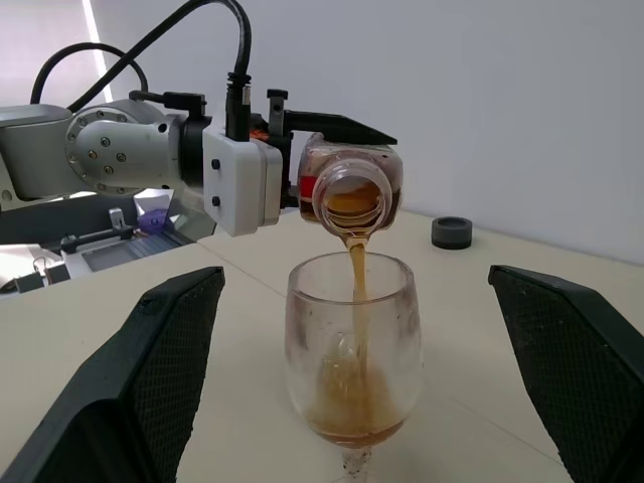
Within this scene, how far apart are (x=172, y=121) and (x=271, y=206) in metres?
0.086

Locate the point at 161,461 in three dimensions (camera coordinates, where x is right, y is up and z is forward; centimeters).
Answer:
(-2.6, -3.6, 6.6)

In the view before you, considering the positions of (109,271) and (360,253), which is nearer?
(360,253)

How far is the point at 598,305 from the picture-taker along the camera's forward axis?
7.2 centimetres

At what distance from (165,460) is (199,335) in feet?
0.078

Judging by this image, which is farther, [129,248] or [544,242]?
[129,248]

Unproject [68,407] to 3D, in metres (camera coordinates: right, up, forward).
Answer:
(-0.035, -0.023, 0.056)

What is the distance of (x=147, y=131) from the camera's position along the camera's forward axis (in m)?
0.229

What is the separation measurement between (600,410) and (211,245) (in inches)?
28.14

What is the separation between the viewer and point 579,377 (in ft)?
0.228

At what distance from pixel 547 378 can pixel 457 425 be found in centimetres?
26.1

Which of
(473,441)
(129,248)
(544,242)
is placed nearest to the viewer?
(473,441)

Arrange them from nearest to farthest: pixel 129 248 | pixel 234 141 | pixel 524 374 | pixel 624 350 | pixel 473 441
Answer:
1. pixel 624 350
2. pixel 524 374
3. pixel 234 141
4. pixel 473 441
5. pixel 129 248

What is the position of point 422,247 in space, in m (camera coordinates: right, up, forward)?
(0.170, -0.005, 0.646)

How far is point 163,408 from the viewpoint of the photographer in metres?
0.066

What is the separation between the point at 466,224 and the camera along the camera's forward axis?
0.640 metres

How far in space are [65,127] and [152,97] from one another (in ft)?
0.174

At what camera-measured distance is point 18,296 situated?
1.966ft

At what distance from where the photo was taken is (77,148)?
232mm

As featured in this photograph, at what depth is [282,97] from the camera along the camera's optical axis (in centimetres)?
24.0

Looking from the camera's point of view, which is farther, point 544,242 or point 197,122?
point 544,242

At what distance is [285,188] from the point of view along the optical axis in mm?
225
